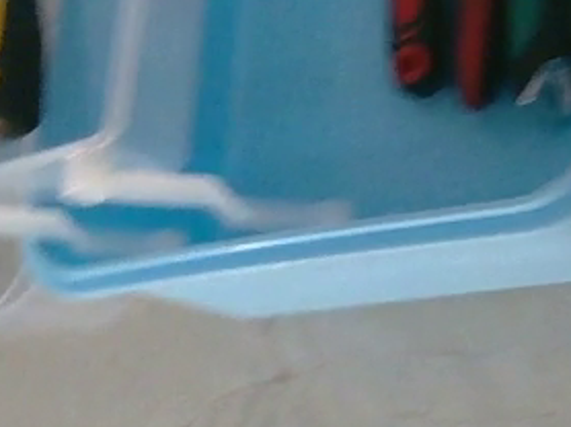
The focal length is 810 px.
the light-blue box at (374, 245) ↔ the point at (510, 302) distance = 7.0 cm
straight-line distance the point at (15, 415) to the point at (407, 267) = 18.0 cm
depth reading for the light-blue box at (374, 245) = 15.6 cm
